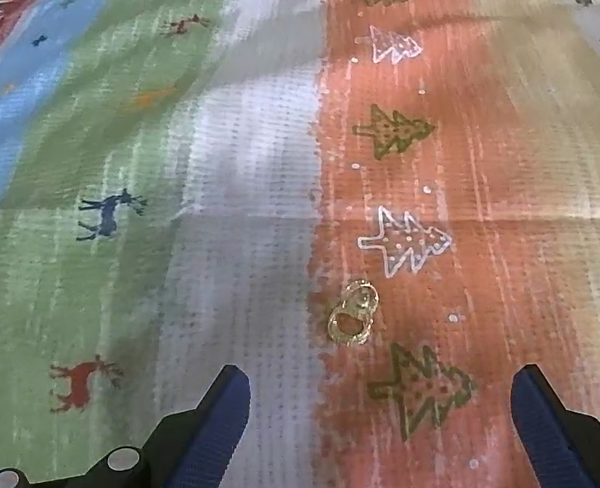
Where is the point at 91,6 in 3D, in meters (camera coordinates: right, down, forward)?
(-0.186, -0.198, 0.312)

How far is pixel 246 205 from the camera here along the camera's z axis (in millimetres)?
207

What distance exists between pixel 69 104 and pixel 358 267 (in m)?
0.211

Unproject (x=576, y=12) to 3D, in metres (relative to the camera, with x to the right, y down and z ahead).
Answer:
(0.226, -0.205, 0.291)

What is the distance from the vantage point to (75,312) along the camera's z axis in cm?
18.3

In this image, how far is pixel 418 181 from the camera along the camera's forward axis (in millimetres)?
211

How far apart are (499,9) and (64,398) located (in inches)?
14.77

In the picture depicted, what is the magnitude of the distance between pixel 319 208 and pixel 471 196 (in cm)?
7.5

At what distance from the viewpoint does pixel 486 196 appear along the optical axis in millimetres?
205

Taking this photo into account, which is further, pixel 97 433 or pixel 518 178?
pixel 518 178

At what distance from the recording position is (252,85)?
0.803 feet

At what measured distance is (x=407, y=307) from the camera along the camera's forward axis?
180 mm

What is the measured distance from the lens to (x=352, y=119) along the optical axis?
232 mm

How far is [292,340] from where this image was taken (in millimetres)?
175

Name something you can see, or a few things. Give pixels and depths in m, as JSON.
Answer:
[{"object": "striped cloth", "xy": [8, 232], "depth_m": 0.205}]

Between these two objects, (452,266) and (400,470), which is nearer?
(400,470)

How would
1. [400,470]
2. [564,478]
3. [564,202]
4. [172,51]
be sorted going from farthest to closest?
[172,51] > [564,202] > [400,470] > [564,478]

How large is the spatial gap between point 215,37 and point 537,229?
0.233 meters
